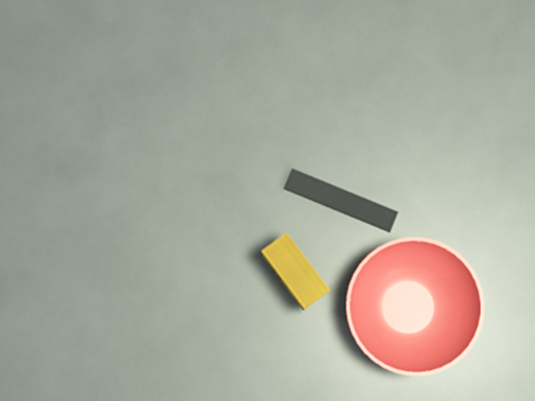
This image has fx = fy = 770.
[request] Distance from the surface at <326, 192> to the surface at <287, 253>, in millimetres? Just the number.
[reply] 92
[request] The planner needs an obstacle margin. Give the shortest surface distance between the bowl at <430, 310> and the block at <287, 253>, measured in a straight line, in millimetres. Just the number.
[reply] 17
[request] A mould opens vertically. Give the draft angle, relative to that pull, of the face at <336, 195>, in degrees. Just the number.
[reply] 90
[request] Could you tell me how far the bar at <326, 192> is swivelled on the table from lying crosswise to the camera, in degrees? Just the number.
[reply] 23
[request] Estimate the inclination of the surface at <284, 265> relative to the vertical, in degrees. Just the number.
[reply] 90
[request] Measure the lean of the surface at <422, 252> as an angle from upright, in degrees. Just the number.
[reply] 30
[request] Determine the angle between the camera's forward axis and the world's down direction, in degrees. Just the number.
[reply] 10
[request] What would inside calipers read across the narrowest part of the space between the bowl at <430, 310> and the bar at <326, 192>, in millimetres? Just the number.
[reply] 28
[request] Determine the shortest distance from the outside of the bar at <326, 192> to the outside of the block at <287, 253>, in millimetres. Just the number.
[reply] 46
